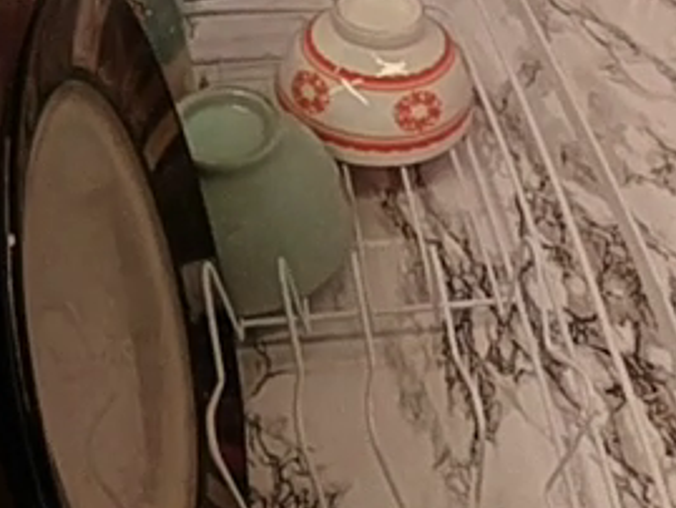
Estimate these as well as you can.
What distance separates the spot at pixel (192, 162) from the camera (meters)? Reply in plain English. I'd say 0.357 meters.
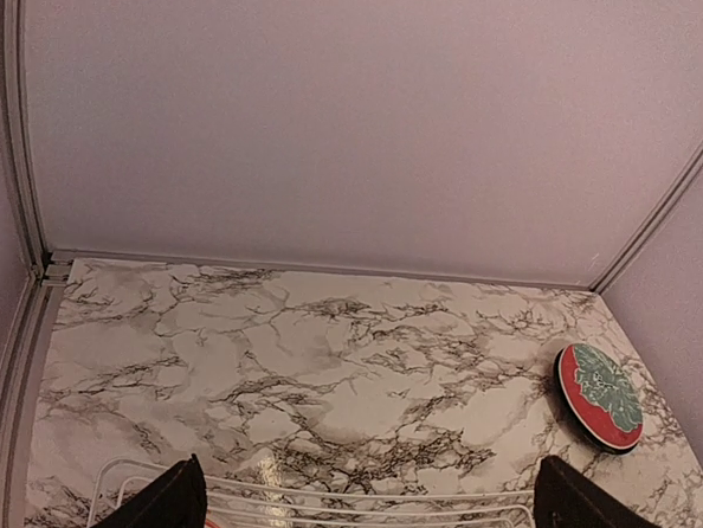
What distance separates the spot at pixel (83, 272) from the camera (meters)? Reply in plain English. I'd say 0.459 meters.
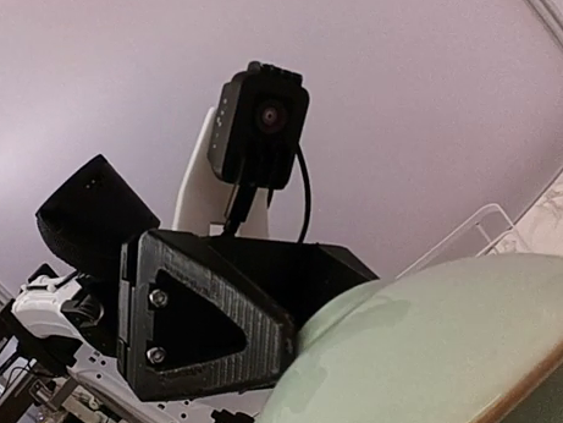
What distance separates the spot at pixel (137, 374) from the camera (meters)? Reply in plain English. I'd say 0.145 meters.
